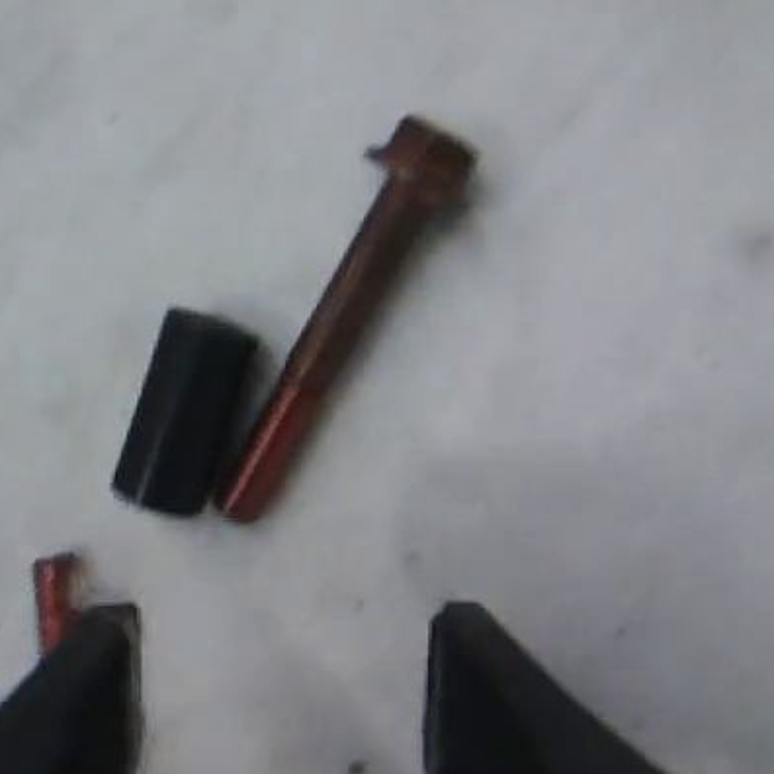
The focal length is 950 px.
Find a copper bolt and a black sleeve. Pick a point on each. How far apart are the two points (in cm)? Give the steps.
Copper bolt: pixel (348, 315), depth ≈ 16.3 cm
Black sleeve: pixel (182, 432), depth ≈ 16.7 cm
Difference across the image ≈ 3.5 cm
Depth difference = 16.7 - 16.3 = 0.4 cm
Distance = sqrt(difference across the image^2 + depth difference^2) = sqrt(3.5^2 + 0.4^2) = 3.5 cm
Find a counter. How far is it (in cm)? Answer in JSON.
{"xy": [659, 276], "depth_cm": 15.9}
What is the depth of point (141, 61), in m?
0.180
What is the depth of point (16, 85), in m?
0.186
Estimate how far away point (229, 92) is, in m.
0.176
